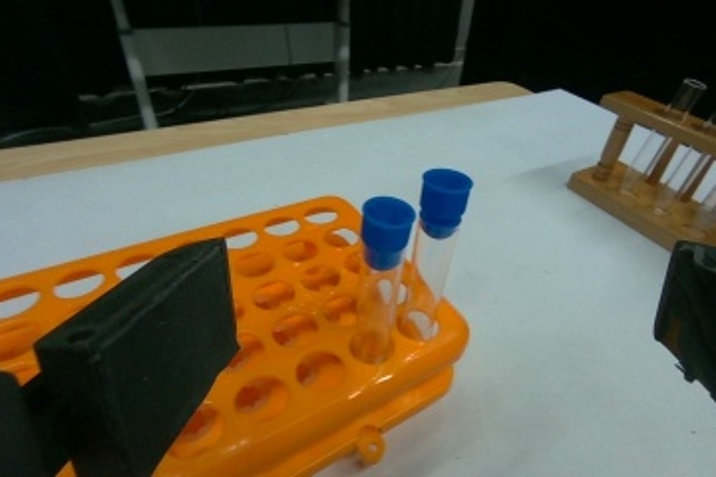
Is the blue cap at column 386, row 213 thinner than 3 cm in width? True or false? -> True.
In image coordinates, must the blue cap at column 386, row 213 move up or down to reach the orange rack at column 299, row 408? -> Down.
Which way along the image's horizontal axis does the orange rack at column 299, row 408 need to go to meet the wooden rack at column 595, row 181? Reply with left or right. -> Right.
